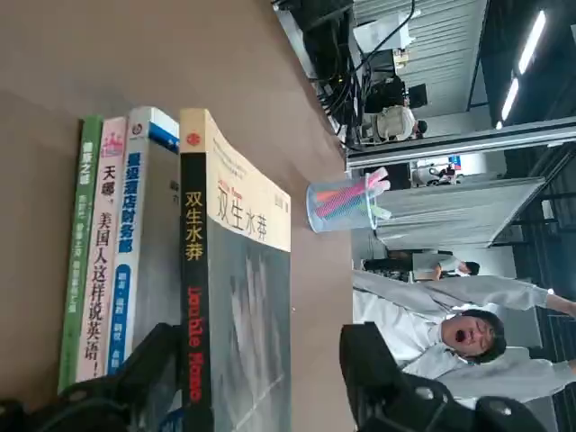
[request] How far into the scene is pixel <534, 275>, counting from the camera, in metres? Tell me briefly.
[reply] Close to 5.67 m.
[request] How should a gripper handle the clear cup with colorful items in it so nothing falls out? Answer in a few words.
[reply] Keep it upright, grip gently
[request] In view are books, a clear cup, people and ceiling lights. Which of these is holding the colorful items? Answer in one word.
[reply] Cup
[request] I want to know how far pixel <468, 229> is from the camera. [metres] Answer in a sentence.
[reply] The depth is 5.63 m.
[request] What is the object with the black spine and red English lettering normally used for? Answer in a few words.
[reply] Reading
